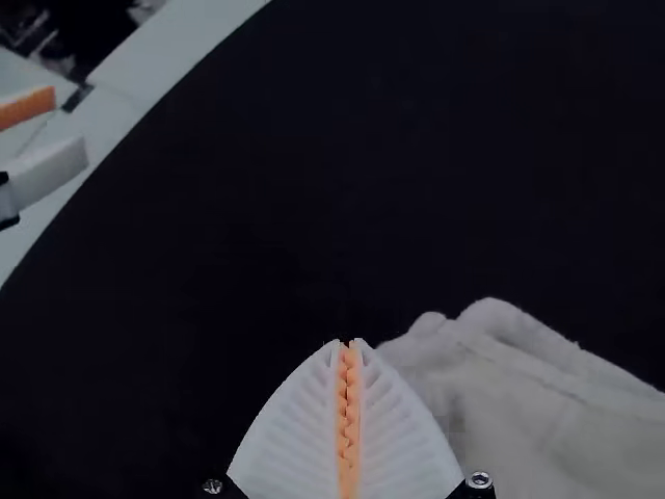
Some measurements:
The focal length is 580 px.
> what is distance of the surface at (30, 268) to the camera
about 17.1 in
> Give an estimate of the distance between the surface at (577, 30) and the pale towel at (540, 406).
about 11.6 in
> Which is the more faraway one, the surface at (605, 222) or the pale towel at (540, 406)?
the surface at (605, 222)
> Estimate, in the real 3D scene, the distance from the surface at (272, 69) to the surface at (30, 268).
about 10.8 in
